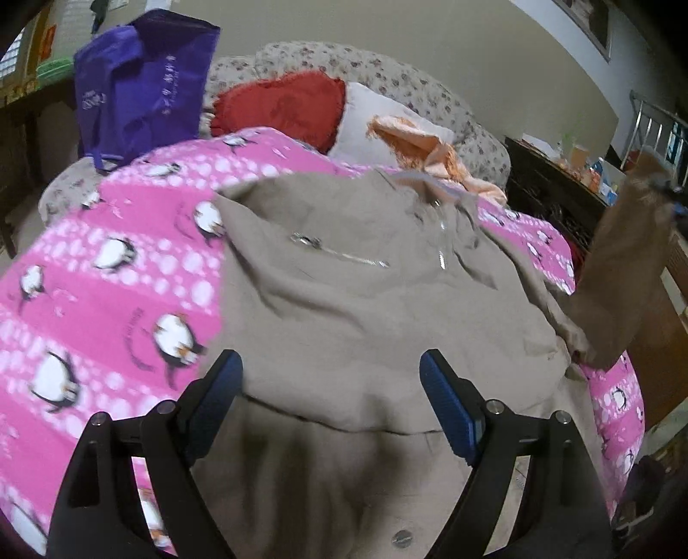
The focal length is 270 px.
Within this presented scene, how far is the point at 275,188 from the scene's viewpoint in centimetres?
24.0

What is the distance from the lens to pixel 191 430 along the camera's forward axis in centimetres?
6.2

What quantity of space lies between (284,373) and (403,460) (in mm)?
103

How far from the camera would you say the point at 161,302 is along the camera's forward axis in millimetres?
184

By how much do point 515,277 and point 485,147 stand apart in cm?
84.1

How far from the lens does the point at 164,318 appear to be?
0.581ft

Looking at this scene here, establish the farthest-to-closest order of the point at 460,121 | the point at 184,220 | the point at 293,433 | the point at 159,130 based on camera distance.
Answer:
the point at 460,121
the point at 159,130
the point at 184,220
the point at 293,433

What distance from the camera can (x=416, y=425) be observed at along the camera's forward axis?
6.45 inches

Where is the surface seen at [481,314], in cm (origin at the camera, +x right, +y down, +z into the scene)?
(16.4, 3.6, 25.6)

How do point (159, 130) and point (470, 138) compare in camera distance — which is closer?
point (159, 130)

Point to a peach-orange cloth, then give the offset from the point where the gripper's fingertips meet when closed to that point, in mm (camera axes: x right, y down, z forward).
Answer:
(434, 155), offset (286, -384, 508)

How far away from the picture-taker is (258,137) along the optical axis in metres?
0.330

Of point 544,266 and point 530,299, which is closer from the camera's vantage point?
point 530,299

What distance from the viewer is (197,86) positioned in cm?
41.4

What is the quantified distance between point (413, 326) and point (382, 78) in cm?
89.8

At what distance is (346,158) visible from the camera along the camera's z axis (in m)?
0.717

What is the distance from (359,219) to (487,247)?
0.185 meters

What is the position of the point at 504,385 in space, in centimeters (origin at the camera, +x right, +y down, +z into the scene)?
(17.1, 10.4, 20.7)
